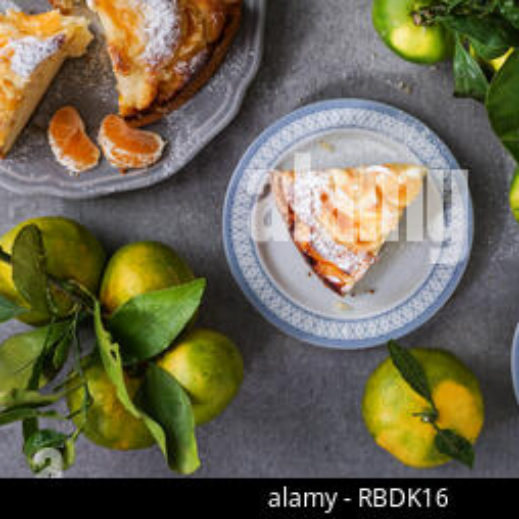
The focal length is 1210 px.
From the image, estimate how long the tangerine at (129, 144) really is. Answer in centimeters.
Probably 3.8 centimetres.
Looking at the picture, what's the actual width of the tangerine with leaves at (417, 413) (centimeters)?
It's about 6.6 centimetres across.
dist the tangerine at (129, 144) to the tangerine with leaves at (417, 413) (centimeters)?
approx 22.4 centimetres
